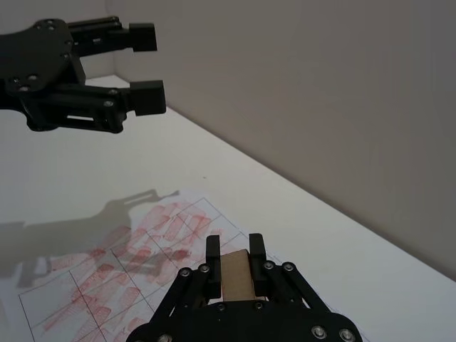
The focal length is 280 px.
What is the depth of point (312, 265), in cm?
27.9
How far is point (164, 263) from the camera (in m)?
0.276
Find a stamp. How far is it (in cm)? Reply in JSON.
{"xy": [238, 276], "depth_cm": 14.8}
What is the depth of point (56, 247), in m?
0.290
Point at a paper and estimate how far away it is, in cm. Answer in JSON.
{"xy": [142, 245], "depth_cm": 29.2}
